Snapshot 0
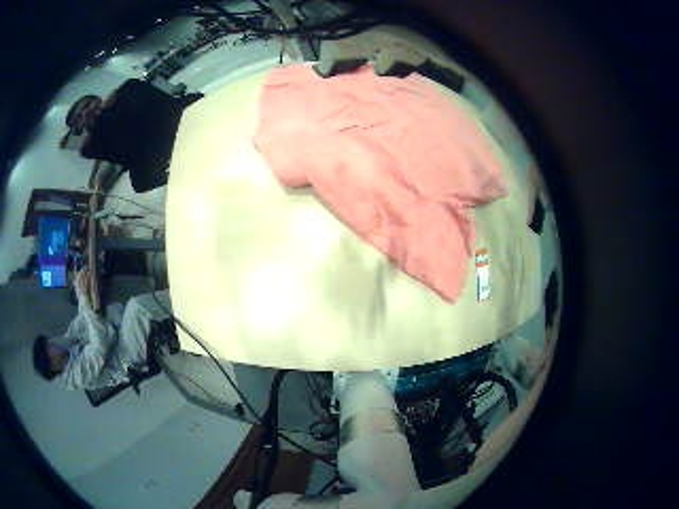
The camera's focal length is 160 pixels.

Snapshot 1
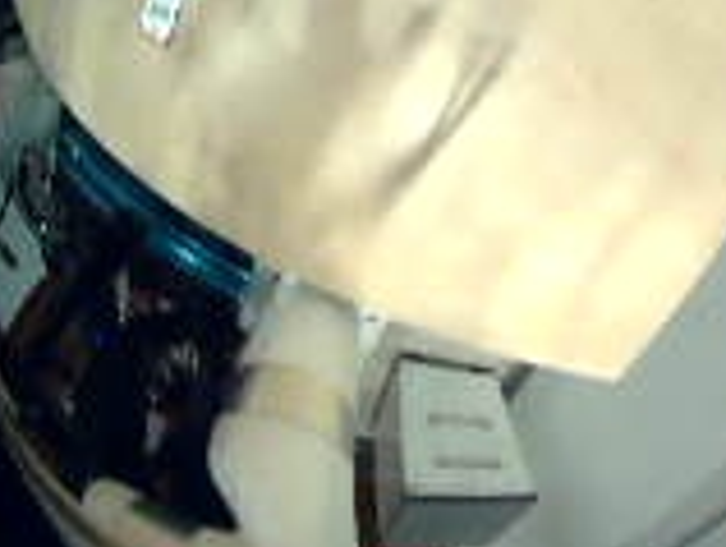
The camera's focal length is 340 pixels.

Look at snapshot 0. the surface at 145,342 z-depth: 78 cm
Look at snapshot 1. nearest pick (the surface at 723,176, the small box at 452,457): the surface at 723,176
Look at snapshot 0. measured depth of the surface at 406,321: 20 cm
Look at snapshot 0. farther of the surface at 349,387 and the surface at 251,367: the surface at 251,367
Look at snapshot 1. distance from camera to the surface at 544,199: 24 cm
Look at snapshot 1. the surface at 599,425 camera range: 80 cm
